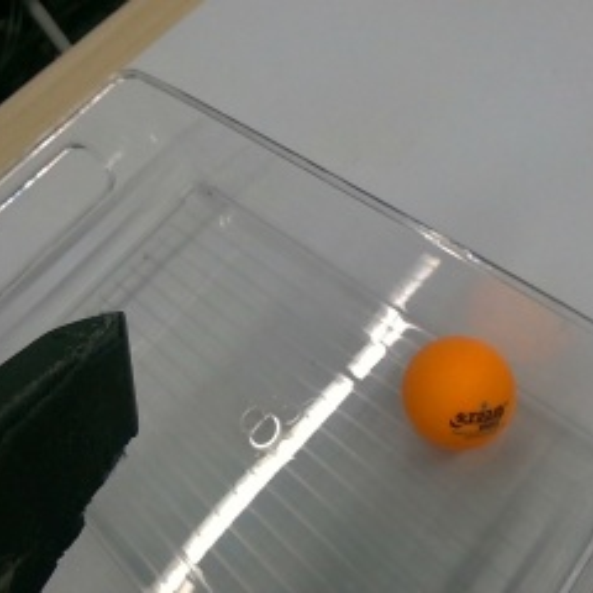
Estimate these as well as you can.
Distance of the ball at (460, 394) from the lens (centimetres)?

17.7cm

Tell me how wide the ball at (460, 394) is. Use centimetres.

4.0cm

